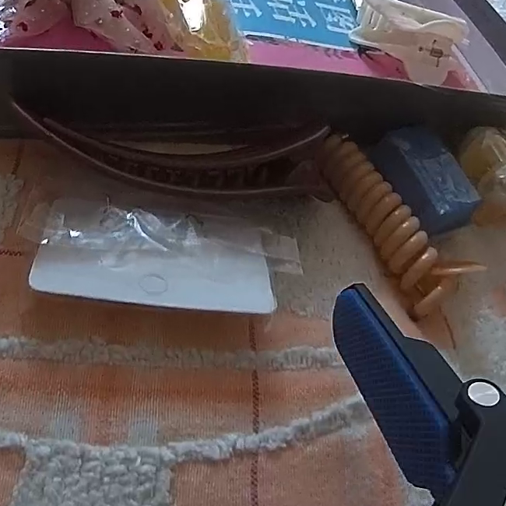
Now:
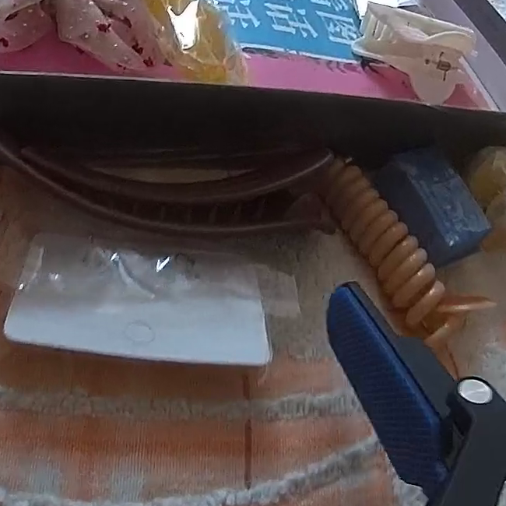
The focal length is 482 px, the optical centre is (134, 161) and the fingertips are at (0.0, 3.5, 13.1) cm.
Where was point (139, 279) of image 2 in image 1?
[153, 235]
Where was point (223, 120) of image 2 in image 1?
[228, 95]
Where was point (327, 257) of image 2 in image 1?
[326, 224]
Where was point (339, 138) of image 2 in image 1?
[336, 116]
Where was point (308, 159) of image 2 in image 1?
[307, 131]
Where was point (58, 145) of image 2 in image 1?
[76, 119]
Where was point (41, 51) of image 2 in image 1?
[57, 36]
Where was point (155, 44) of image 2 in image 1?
[164, 29]
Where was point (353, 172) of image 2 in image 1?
[349, 147]
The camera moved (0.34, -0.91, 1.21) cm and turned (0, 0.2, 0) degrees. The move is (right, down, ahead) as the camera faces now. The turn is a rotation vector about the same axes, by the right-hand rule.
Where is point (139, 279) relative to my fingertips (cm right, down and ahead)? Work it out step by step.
Same point in image 1: (153, 235)
Lens distortion: small
With the camera's turn undone = (153, 235) rotated by (0, -0.2, 0) degrees = (151, 235)
Disparity in y = 235 - 279 = -44 px
Pixels from centre = 235 - 161 = 74 px
Depth = (focal length * move down - pixels from centre * move ahead) / disparity = (482 * (-0.91) - 74 * 1.21) / (-44) = (-438.62 - 89.54) / (-44) = -528.16 / (-44) = 12.0 cm
Right of the camera = (x - centre x) * depth / focal length = (139 - 134) * 12.0 / 482 = 0.1 cm
Down from the camera = (y - centre y) * depth / focal length = (279 - 161) * 12.0 / 482 = 2.9 cm
From the fingertips = (right, down, depth) - fingertips = (0.1, 2.9, 12.0) - (0.0, 3.5, 13.1) = (0.1, -0.6, -1.1) cm
Is that point where the fingertips would close? yes
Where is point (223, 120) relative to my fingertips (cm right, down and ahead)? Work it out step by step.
Same point in image 1: (228, 95)
Lens distortion: small
With the camera's turn undone = (228, 95) rotated by (0, -0.2, 0) degrees = (226, 95)
Disparity in y = 95 - 120 = -25 px
Pixels from centre = 95 - 161 = -66 px
Depth = (focal length * move down - pixels from centre * move ahead) / disparity = (482 * (-0.91) - (-66) * 1.21) / (-25) = (-438.62 - (-79.86)) / (-25) = -358.76 / (-25) = 14.4 cm
Right of the camera = (x - centre x) * depth / focal length = (223 - 134) * 14.4 / 482 = 2.7 cm
Down from the camera = (y - centre y) * depth / focal length = (120 - 161) * 14.4 / 482 = -1.2 cm
From the fingertips = (right, down, depth) - fingertips = (2.7, -1.2, 14.4) - (0.0, 3.5, 13.1) = (2.7, -4.7, 1.3) cm
Is that point where the fingertips would close? no
